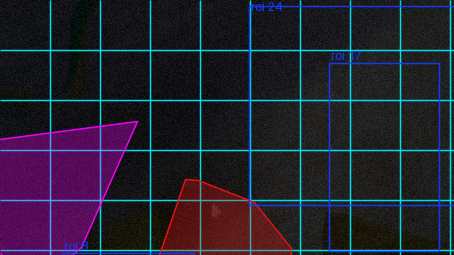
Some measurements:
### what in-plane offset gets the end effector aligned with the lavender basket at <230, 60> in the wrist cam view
0.2 inches to the left and 1.4 inches up

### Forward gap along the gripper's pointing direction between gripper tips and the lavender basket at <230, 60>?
2.3 inches

